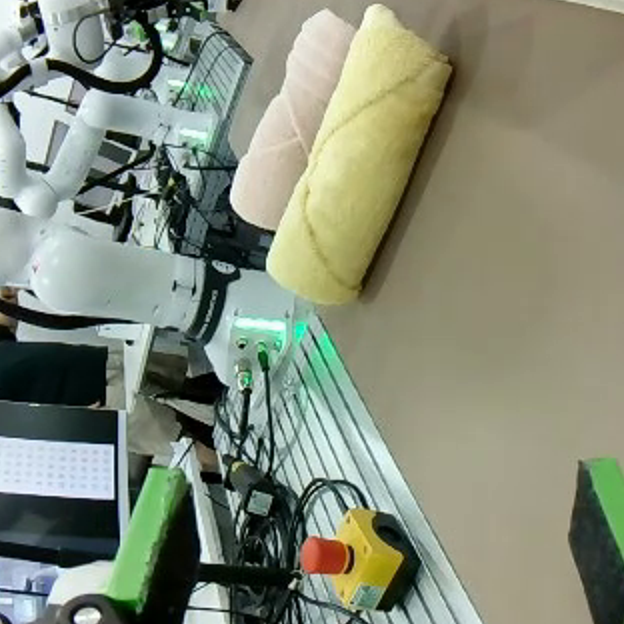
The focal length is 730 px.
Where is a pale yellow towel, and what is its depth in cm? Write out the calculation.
Location: (359, 155)
Endpoints: (304, 297), (413, 33)
Size in the image = √((413 - 304)² + (297 - 33)²) = 286 px
True size ≈ 21.8 cm
Depth = focal length · true size / size in the image = 730 · 21.8 / 286 = 55.6 cm
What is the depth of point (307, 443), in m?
0.964
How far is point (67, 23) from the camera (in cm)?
100.4
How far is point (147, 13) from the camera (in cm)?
102.9
